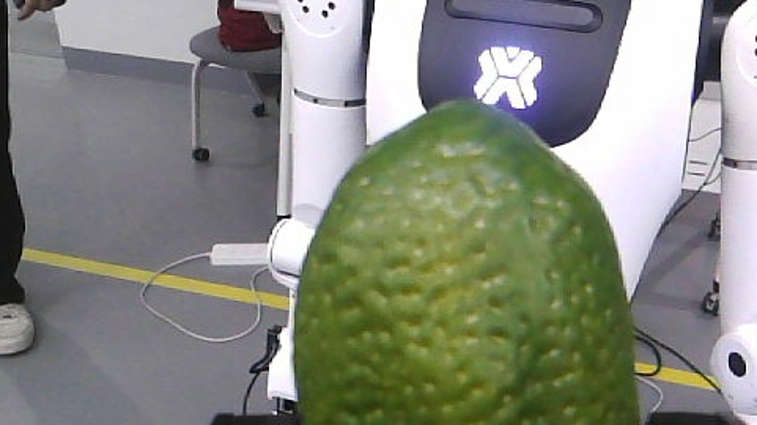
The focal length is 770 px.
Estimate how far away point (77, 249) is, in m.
2.53
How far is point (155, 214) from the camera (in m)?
2.75
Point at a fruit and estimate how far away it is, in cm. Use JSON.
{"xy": [465, 350], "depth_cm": 10.2}
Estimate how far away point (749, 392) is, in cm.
74.5
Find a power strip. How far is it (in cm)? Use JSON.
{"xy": [241, 254], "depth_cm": 248.4}
